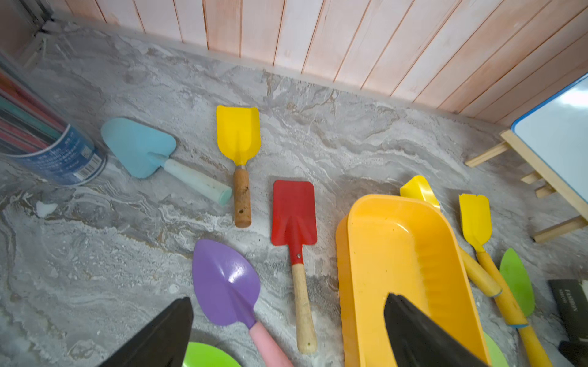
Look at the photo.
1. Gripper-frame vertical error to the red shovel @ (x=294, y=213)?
8 centimeters down
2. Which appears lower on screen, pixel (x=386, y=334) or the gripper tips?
pixel (x=386, y=334)
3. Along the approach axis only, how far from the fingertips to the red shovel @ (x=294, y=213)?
approx. 20 centimeters
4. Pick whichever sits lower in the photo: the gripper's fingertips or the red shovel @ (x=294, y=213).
the gripper's fingertips
